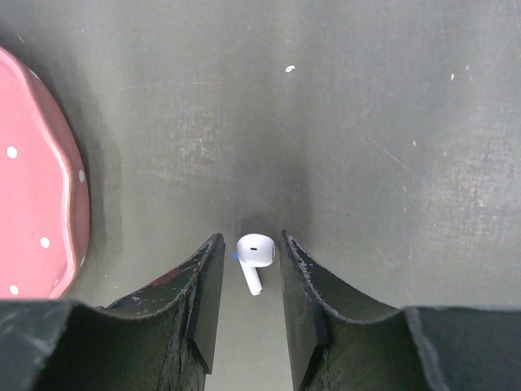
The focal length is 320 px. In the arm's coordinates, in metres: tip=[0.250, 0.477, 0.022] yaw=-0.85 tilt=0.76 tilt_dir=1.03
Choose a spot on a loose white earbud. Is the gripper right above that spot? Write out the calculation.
Loose white earbud: pixel (254, 259)
Going straight down, the gripper lands at: (252, 241)
Offset right in the image ≈ 0.002 m
Offset up in the image ≈ -0.008 m
Image right, in the arm's axes = (cos(yaw), sin(yaw)) = (cos(-0.85), sin(-0.85)) = (0.660, -0.751)
Image up, in the arm's axes = (-sin(yaw), cos(yaw)) = (0.751, 0.660)
Move = offset right × image right + offset up × image up = 0.002 × (0.660, -0.751) + (-0.008) × (0.751, 0.660) = (-0.005, -0.007) m
Target = tip + move = (0.250, 0.477) + (-0.005, -0.007) = (0.245, 0.470) m
Distance to move = √((-0.005)² + (-0.007)²) = 0.009 m
Lined up (within 0.02 m)? 0.009 < 0.02, so yes
